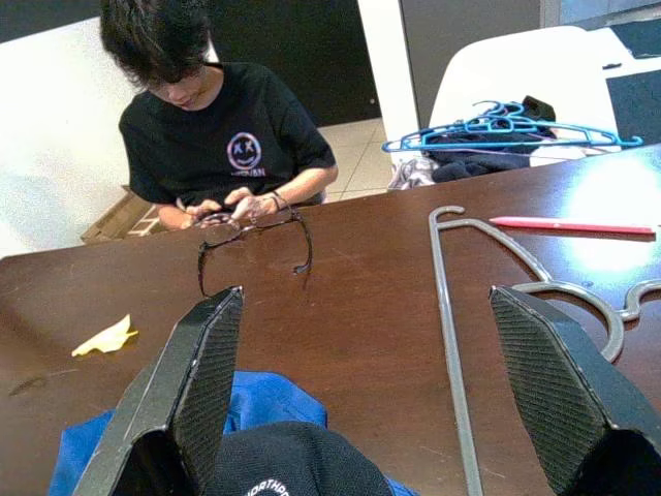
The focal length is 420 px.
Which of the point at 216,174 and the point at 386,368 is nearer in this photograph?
the point at 386,368

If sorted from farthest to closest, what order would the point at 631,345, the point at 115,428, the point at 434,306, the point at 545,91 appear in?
the point at 545,91 > the point at 434,306 > the point at 631,345 > the point at 115,428

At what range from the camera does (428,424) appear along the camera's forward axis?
0.868ft

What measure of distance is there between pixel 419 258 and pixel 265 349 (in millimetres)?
164

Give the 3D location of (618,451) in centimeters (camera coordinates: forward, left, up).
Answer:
(6.6, -4.7, -3.3)

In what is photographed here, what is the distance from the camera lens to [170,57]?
0.73 meters

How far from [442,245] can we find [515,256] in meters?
0.07

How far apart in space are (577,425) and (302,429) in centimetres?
16.1

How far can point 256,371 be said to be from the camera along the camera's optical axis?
1.112 feet

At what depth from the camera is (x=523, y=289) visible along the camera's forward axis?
12.78 inches

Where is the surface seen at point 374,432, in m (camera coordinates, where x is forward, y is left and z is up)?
(0.271, -0.031, -0.124)

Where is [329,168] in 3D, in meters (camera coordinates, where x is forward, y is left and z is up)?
(0.963, -0.008, 0.166)

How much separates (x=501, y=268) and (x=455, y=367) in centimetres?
11.1

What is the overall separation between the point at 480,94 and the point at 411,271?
1.791ft

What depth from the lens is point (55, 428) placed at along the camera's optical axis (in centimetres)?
35.8

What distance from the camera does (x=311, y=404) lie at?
0.30 meters

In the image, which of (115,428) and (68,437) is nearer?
(115,428)

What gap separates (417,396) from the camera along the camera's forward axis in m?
0.28

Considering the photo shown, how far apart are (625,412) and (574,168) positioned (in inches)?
17.47

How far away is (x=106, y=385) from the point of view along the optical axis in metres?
0.38

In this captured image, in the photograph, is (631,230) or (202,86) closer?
(631,230)

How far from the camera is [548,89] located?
2.425 feet

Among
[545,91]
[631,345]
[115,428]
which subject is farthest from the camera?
[545,91]
